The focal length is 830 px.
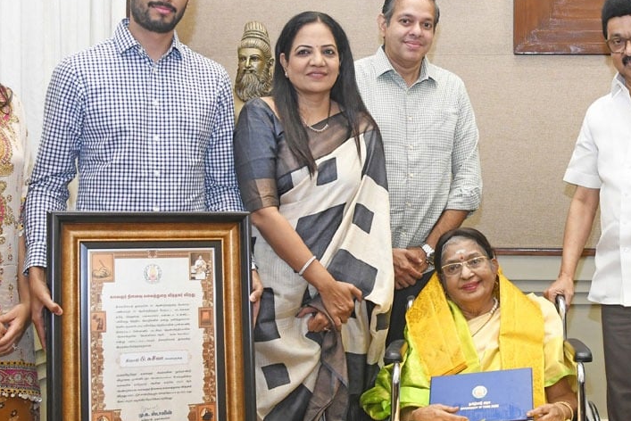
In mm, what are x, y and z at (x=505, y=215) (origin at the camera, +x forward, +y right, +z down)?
(4003, 928, 24)

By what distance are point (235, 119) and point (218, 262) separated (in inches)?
31.3

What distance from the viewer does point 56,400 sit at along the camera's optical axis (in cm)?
224

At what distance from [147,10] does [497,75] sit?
79.6 inches

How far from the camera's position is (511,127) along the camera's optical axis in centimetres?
399

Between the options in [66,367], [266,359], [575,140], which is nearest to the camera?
[66,367]

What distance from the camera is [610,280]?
2906 mm

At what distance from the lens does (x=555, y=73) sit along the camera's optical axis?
3943 millimetres

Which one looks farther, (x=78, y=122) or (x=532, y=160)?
(x=532, y=160)

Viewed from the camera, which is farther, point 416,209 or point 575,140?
point 575,140

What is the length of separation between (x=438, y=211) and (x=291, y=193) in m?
0.67

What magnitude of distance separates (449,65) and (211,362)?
7.22 feet

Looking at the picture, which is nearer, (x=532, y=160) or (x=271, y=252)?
(x=271, y=252)

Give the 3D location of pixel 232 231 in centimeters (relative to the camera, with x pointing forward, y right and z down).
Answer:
(243, -24, 6)

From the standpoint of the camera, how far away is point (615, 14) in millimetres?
2753

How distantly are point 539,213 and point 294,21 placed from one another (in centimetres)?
179

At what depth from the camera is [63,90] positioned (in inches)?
97.8

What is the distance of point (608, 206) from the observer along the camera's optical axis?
9.57 ft

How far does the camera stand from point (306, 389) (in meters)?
2.74

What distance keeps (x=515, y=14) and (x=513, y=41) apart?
127 millimetres

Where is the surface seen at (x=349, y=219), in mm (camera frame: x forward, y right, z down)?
(2747, 113, 31)

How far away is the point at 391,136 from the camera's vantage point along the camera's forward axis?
3.07 m

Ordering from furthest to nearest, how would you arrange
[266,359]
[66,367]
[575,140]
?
[575,140]
[266,359]
[66,367]
